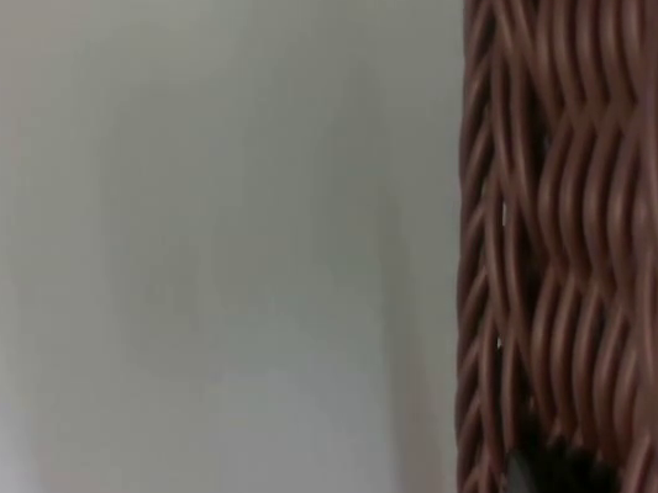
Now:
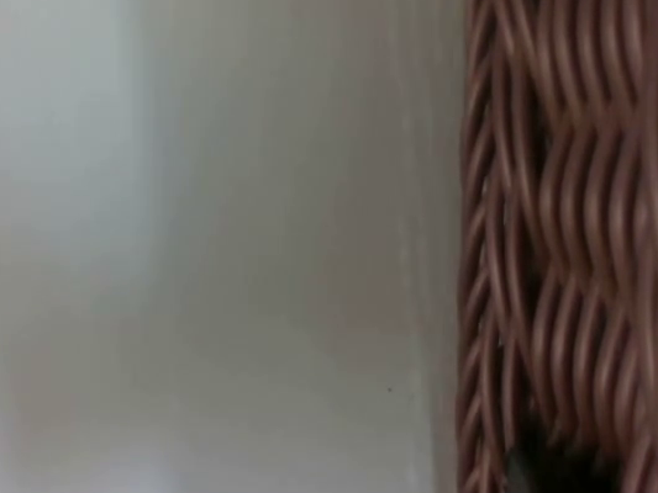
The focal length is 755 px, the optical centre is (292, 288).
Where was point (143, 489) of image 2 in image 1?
[201, 237]
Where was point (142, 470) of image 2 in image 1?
[201, 224]
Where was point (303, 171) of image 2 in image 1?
[314, 50]
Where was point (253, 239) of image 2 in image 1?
[280, 89]
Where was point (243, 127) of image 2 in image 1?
[278, 15]
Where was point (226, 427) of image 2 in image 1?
[255, 209]
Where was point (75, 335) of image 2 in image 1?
[166, 128]
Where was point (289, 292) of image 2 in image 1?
[301, 129]
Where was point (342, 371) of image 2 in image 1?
[334, 189]
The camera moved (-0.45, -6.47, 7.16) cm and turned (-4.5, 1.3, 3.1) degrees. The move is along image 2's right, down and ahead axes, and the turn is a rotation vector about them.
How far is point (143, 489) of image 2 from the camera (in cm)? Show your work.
In image 1: (201, 237)
Lens distortion: small
Without the rotation = (201, 237) rotated by (4.5, -1.3, -3.1) degrees = (178, 182)
Disparity in y = 182 - 489 = -307 px
Pixels from centre = 182 - 288 = -106 px
Depth = (focal length * move down - pixels from centre * move ahead) / disparity = (755 * (-6.47) - (-106) * 7.16) / (-307) = (-4884.85 - (-758.96)) / (-307) = -4125.89 / (-307) = 13.4 cm
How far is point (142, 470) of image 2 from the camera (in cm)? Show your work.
In image 1: (201, 224)
Lens distortion: small
Without the rotation = (201, 224) rotated by (4.5, -1.3, -3.1) degrees = (178, 169)
Disparity in y = 169 - 470 = -301 px
Pixels from centre = 169 - 288 = -119 px
Depth = (focal length * move down - pixels from centre * move ahead) / disparity = (755 * (-6.47) - (-119) * 7.16) / (-301) = (-4884.85 - (-852.04)) / (-301) = -4032.81 / (-301) = 13.4 cm
